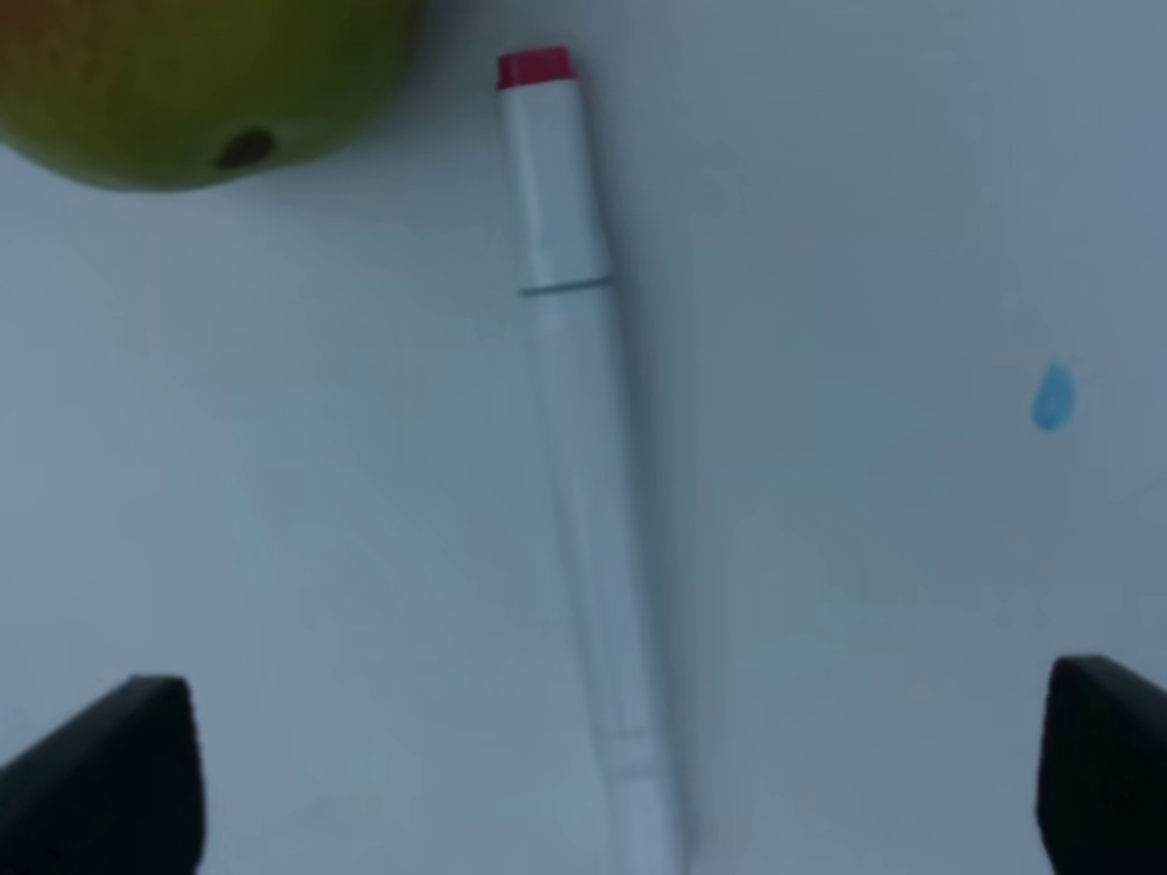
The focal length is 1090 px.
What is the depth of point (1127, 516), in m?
0.209
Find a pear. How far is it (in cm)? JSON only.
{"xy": [139, 95], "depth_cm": 13.6}
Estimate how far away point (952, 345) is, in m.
0.201
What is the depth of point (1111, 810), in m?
0.104
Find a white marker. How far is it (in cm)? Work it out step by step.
Position in the image: (569, 299)
Edge pixels: (556, 469), (631, 459)
Size in pixels = √((631 − 556)² + (469 − 459)²) = 76 px
Actual size ≈ 1.4 cm
Distance from the camera = focal length × actual size ÷ size in pixels = 1090 × 1.4 ÷ 76 = 20.1 cm
